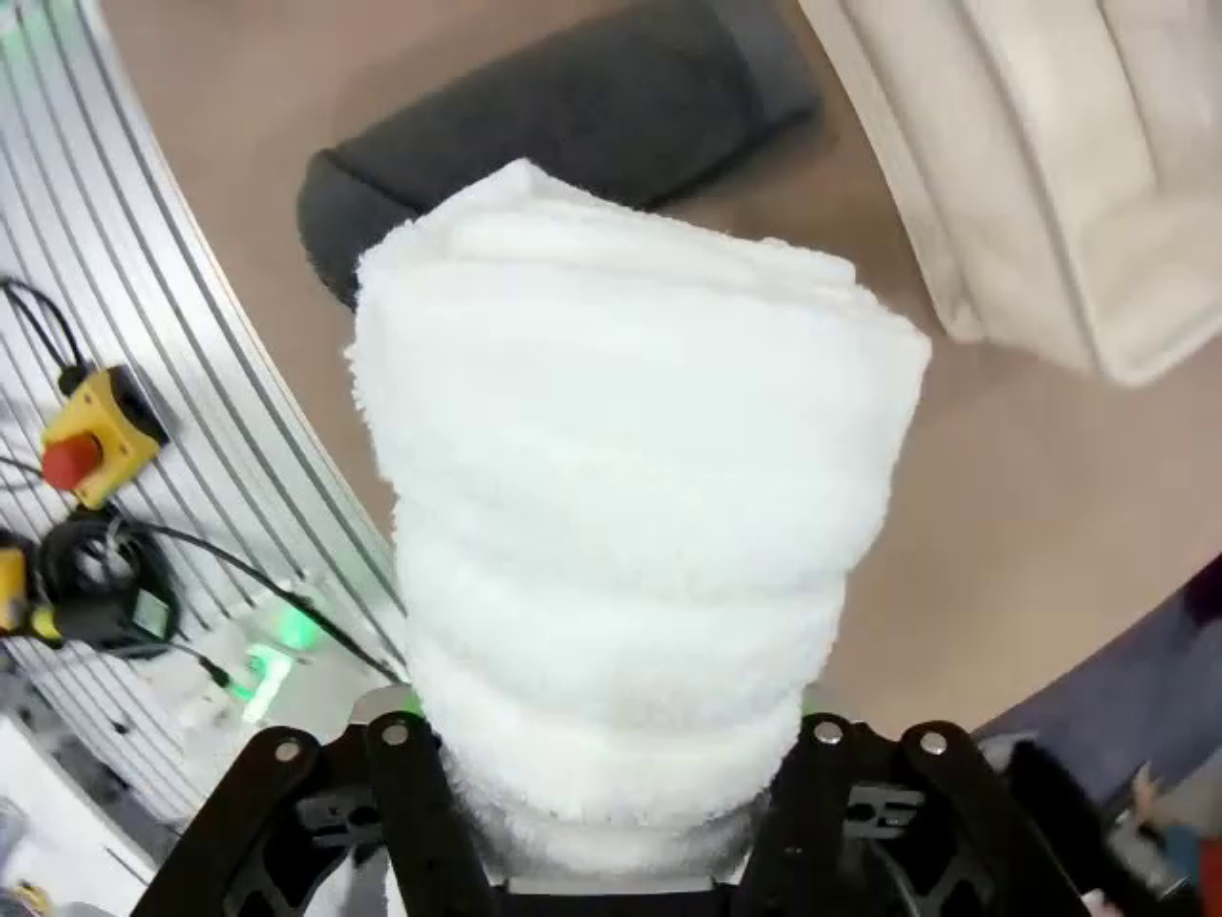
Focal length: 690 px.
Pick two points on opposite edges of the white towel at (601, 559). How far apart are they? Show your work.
Physical size ≈ 6.4 cm
Endpoints: (395, 496), (836, 632)
Size in the image = √((836 − 395)² + (632 − 496)²) = 461 px
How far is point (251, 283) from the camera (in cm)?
30.0
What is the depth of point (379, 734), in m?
0.099
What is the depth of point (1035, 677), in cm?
43.4
